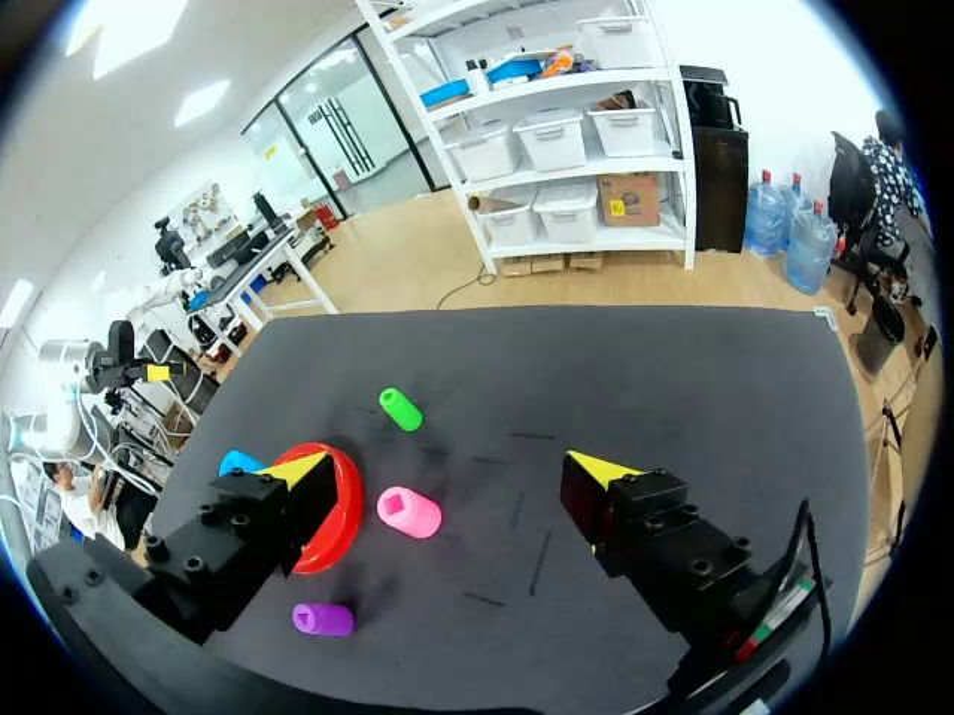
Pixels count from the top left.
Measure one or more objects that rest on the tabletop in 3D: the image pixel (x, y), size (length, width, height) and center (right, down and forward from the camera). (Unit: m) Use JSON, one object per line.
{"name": "pink cylinder", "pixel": [404, 510], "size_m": [0.036, 0.035, 0.055], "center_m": [-0.056, 0.141, 0.251]}
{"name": "green cylinder", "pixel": [403, 411], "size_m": [0.028, 0.027, 0.051], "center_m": [-0.080, 0.060, 0.336]}

